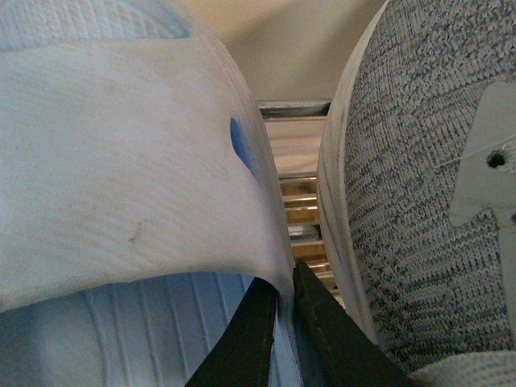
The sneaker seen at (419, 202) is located 1.8 in from the end effector's fingertips.
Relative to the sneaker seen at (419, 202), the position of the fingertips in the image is lower.
